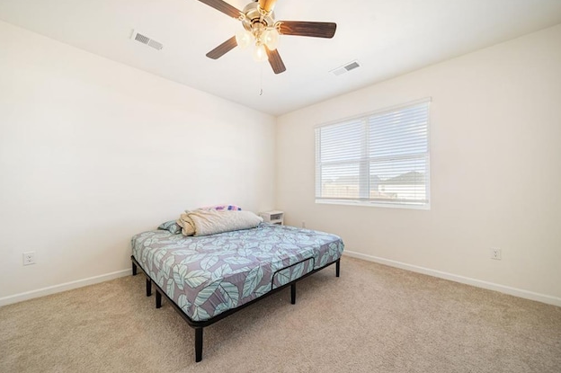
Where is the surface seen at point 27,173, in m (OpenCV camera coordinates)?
(-2.43, -0.13, 1.97)

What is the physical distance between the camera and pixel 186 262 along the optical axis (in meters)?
1.53

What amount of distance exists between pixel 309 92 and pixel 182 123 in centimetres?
199

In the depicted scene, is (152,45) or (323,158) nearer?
(152,45)

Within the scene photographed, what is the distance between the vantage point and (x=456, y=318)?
1733mm

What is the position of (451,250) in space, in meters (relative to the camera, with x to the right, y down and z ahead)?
(1.98, 0.74, 2.43)

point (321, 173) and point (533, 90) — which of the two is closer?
point (533, 90)

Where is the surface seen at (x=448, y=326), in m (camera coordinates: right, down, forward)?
(1.30, 1.09, 1.63)

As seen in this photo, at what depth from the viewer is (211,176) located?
3.35 m

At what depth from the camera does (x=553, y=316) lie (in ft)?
5.75

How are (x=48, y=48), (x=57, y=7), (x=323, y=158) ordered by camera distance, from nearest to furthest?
(x=57, y=7), (x=48, y=48), (x=323, y=158)

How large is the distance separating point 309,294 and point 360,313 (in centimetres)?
50

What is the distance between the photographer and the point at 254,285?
1542 mm

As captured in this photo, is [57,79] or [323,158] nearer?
[57,79]

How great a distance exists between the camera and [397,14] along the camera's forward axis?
1813 mm

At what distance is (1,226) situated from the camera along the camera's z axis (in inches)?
73.0

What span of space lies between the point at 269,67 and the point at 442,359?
10.2 feet

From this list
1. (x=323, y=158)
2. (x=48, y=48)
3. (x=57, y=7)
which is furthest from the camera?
(x=323, y=158)

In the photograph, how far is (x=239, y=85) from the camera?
3052mm

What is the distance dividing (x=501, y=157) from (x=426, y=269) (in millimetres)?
1456

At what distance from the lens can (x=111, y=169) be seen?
2.43 meters

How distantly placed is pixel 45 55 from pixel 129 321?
8.85 ft

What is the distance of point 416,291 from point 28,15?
4497mm
